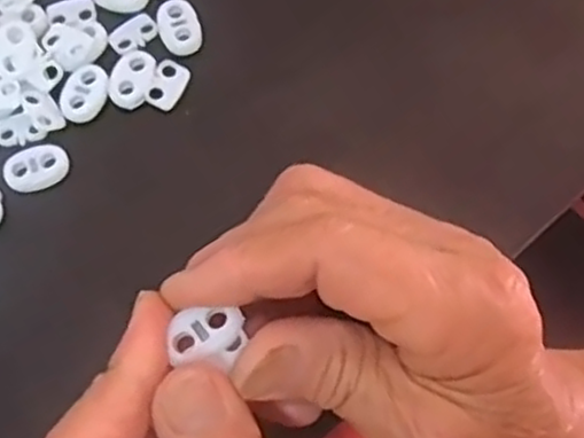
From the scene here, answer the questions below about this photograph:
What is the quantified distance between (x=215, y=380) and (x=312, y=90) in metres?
0.138

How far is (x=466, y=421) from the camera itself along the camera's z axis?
7.40 inches

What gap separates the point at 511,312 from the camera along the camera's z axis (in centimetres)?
18.2

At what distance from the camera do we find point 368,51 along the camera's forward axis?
29.7 cm

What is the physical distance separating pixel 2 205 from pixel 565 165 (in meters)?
0.200

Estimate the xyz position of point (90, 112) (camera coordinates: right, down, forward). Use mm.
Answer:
(-73, -39, 288)

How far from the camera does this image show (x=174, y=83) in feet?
0.962

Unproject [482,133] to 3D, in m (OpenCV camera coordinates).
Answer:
(0.070, -0.031, 0.291)

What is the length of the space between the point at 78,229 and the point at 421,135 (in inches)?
5.06

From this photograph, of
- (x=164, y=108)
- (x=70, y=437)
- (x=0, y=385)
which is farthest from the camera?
(x=164, y=108)

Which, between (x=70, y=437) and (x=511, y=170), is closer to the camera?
(x=70, y=437)

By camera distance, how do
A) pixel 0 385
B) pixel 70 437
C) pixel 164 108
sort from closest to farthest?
pixel 70 437, pixel 0 385, pixel 164 108

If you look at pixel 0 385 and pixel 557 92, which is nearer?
pixel 0 385

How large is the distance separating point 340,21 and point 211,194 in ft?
0.267

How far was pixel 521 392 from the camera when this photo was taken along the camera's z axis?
0.186 metres

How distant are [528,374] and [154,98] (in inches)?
6.70

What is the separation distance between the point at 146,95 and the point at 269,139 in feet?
0.157

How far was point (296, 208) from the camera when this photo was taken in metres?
0.203

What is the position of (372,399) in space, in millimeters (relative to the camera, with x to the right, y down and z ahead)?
(20, 45, 196)

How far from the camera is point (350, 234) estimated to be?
18.7 cm

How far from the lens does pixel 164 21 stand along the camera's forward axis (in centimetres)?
29.8

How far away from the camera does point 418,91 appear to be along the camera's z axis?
0.294m
